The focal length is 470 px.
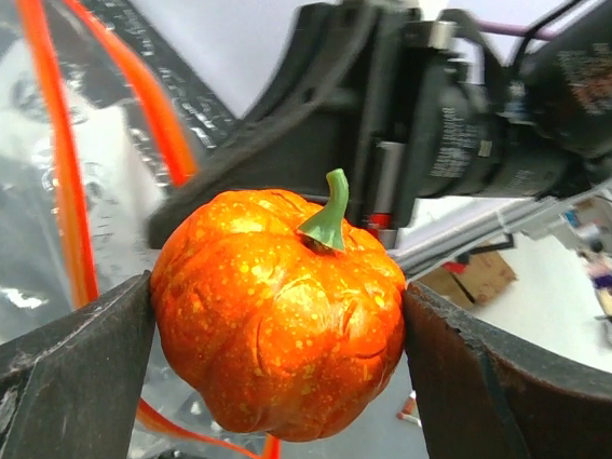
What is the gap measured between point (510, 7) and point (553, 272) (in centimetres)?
258.4

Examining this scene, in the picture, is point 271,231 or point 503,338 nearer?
point 503,338

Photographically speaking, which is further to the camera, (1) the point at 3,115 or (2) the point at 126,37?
(2) the point at 126,37

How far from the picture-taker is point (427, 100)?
178mm

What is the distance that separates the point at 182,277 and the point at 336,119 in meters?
0.095

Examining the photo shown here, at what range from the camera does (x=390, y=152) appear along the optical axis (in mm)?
183

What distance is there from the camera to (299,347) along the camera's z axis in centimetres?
10.9

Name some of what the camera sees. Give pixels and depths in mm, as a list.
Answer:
- green stem (329, 212): 128 mm

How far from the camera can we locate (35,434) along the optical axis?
0.203 ft

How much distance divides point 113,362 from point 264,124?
11.4cm

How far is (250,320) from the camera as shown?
109 mm

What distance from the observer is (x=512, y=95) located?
0.210m

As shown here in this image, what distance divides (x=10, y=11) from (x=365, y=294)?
0.553 m

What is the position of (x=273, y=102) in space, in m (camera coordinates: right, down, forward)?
(-0.013, -0.052, 0.191)

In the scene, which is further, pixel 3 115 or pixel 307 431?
pixel 3 115

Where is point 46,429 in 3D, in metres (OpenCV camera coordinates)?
(-0.037, 0.029, 0.065)

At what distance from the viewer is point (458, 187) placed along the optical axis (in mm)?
225

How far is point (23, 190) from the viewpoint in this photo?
1.323 ft
